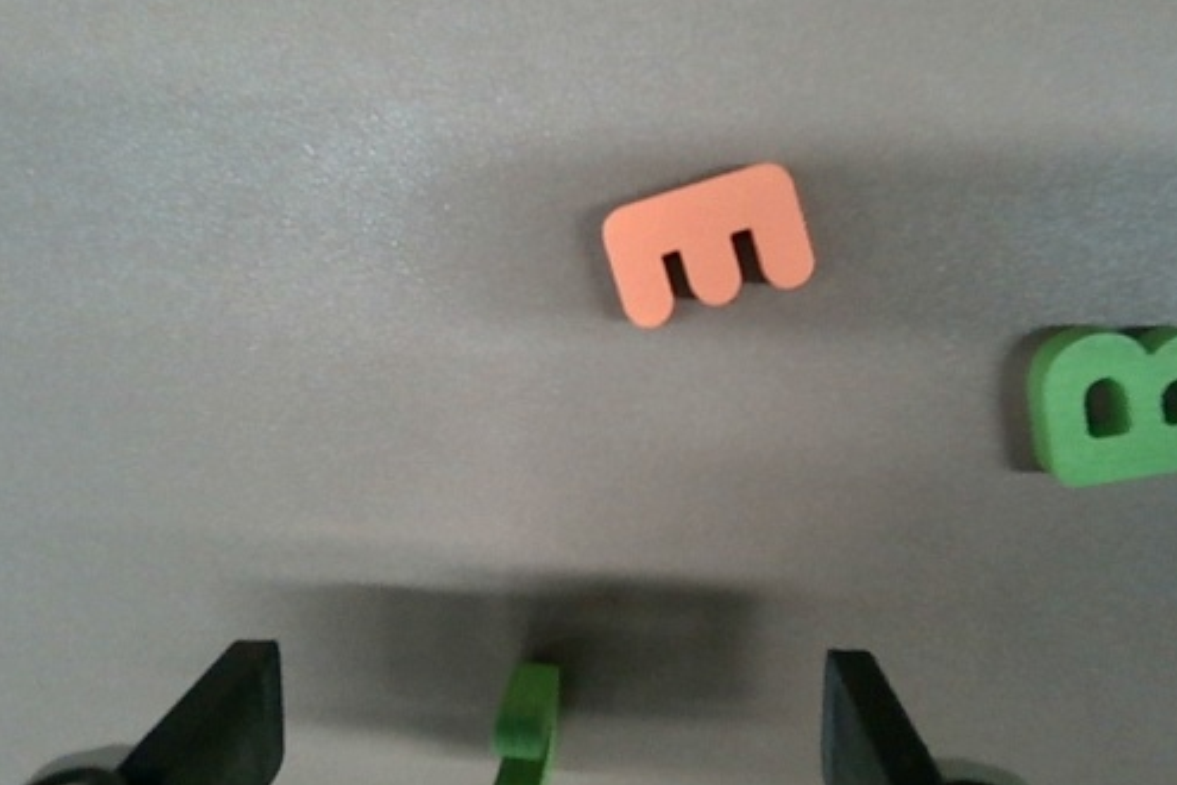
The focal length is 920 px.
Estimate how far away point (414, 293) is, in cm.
16.1
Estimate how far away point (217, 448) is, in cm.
16.7
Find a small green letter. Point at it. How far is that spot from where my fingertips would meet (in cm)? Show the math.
Where the fingertips would meet: pixel (553, 694), depth: about 16.4 cm
Small green letter: pixel (1152, 405), depth: about 14.8 cm
Forward = object depth - fingertip depth = 14.8 - 16.4 = -1.6 cm
Right of the fingertips: about 9.8 cm
Down from the fingertips: about -5.3 cm
Total distance = sqrt(forward^2 + right^2 + down^2) = sqrt((-1.6)^2 + 9.8^2 + (-5.3)^2) = 11.3 cm
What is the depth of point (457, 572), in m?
0.168
